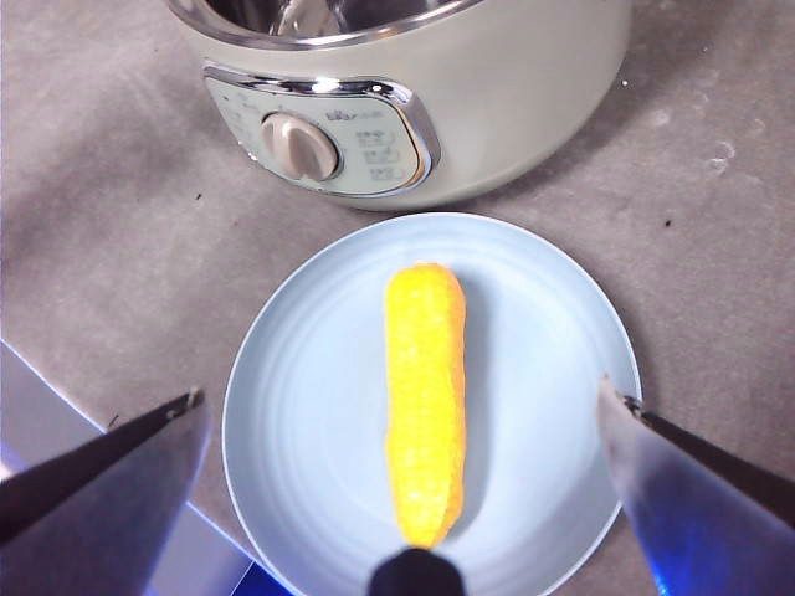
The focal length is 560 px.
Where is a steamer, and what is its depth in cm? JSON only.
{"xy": [497, 112], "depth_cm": 26.2}
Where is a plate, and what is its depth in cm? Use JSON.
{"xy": [298, 410], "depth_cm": 29.8}
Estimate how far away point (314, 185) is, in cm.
29.9
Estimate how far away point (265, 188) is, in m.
0.382
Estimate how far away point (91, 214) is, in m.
0.410
